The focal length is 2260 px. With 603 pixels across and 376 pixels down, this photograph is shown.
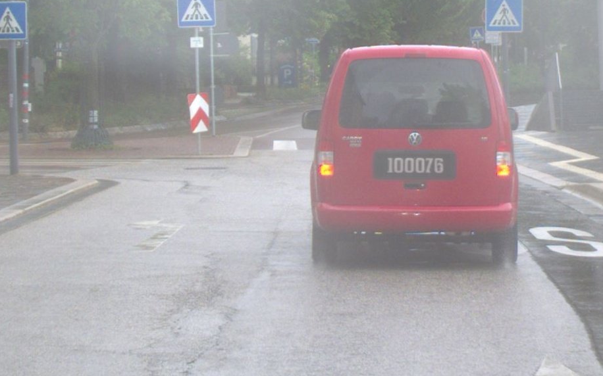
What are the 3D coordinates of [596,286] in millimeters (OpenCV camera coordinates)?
(2337, 777, 17890)

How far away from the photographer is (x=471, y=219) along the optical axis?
17.8 m

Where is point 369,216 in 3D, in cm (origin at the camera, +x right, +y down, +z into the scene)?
(54, 22, 1782)

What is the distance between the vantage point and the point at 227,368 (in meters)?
11.9

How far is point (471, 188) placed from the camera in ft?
58.5

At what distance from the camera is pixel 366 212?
17.9m

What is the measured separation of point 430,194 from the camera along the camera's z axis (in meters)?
17.9

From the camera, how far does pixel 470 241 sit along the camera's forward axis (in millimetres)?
18395

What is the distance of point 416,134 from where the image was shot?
58.6 ft

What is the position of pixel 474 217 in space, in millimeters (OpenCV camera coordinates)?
(1367, 232, 17799)

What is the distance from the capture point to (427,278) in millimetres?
17585

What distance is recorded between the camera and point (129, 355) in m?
12.6
